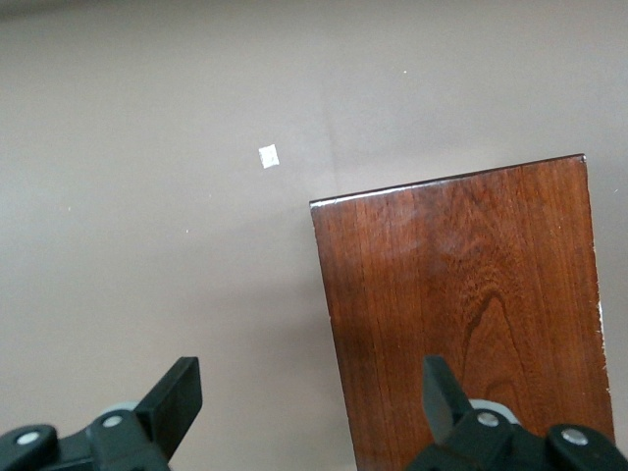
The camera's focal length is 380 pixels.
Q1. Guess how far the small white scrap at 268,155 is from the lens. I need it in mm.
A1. 553

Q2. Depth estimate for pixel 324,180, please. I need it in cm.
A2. 55

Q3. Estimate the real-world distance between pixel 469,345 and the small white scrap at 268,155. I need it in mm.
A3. 365

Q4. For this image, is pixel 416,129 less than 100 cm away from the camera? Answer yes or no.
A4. yes

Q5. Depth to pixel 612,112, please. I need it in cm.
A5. 53

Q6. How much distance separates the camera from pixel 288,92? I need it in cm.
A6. 54

